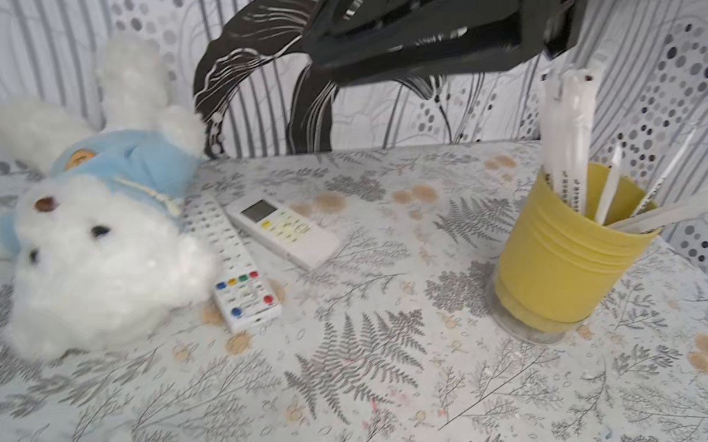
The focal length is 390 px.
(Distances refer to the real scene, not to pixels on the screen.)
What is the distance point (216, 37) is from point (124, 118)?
6.59 inches

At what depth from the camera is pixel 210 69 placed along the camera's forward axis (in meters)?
0.542

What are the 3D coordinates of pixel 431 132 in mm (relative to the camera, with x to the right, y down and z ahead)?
(145, -148, 732)

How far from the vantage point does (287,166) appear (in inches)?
22.78

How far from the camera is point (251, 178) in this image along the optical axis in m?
0.544

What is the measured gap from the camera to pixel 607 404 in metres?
0.353

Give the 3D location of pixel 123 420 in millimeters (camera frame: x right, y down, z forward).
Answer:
(-169, 139, 297)

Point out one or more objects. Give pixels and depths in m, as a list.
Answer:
- yellow cup (565, 256): 0.329 m

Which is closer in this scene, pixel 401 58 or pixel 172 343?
pixel 401 58

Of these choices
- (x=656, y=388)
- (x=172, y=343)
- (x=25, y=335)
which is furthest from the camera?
(x=656, y=388)

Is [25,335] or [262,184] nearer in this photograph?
[25,335]

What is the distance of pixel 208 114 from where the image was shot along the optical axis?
0.568 m

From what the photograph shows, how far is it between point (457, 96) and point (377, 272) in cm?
40.3

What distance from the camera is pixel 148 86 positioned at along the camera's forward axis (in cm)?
44.3

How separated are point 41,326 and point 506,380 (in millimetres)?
379

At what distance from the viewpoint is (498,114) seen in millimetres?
773

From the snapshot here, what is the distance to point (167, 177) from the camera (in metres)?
0.364

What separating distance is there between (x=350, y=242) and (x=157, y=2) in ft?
1.051
